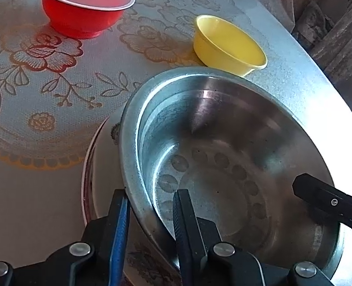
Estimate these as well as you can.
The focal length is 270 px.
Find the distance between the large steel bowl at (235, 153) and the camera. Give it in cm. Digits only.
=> 22.8
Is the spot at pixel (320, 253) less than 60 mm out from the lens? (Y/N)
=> N
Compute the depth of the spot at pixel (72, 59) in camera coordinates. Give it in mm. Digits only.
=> 253
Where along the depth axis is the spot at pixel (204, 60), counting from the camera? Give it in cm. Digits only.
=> 34.2
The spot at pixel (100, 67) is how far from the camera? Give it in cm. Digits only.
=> 26.3
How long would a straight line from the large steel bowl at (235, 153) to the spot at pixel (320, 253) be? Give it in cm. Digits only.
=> 10.9
